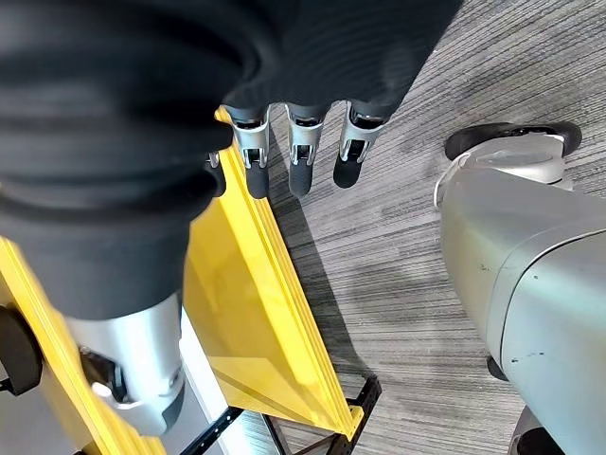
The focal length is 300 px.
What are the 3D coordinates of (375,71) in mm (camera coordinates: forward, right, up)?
(76, 22, 43)

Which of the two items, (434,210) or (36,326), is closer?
(36,326)

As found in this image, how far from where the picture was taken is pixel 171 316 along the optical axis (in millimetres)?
71

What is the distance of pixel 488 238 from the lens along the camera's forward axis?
0.166 metres

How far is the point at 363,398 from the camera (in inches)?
29.58

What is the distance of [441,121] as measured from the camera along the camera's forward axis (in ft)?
1.777

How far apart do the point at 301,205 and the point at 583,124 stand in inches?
20.96

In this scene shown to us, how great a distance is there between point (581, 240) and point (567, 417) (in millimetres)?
76

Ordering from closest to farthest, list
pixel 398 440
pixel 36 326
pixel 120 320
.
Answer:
1. pixel 120 320
2. pixel 36 326
3. pixel 398 440

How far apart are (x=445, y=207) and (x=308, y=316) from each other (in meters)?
0.458

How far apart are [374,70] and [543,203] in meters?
0.151

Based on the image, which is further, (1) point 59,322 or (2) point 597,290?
(1) point 59,322

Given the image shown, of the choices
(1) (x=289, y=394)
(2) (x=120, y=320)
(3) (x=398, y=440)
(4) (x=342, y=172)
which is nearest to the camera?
(2) (x=120, y=320)

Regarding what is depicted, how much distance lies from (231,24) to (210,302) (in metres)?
0.810

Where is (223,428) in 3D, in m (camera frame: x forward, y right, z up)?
(0.880, -0.189, -0.551)

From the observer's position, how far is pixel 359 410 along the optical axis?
712 mm

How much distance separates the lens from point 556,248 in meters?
0.134

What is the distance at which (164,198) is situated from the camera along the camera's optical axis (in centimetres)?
5.4

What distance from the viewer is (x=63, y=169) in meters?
0.045

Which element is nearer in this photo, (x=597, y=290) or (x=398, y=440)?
(x=597, y=290)

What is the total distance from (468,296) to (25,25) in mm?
211

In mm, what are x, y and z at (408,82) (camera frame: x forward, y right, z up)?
(88, 35, 46)

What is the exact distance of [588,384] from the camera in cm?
11.3
